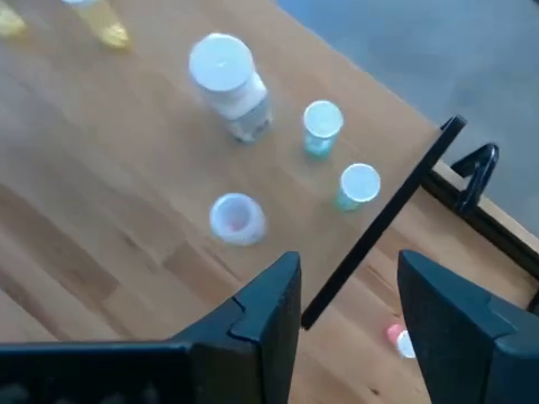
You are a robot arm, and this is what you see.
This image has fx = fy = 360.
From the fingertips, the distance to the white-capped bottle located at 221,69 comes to 17.0 centimeters.
